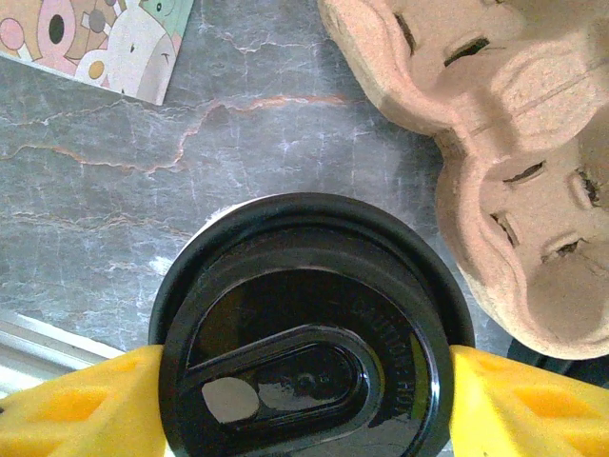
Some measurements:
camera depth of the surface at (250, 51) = 20.5 centimetres
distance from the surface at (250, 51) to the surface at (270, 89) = 2.3 centimetres
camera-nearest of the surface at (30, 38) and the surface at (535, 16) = the surface at (30, 38)
